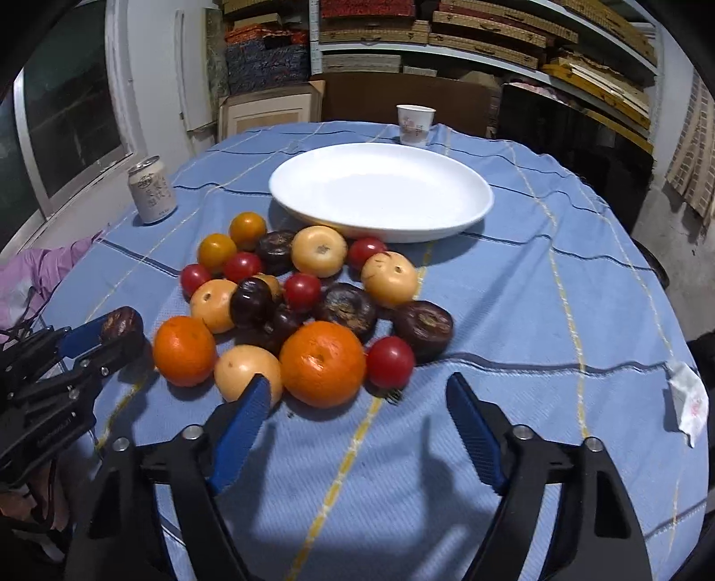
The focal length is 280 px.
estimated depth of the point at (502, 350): 7.0 inches
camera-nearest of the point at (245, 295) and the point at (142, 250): The point at (245, 295)
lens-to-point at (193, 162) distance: 17.4 inches
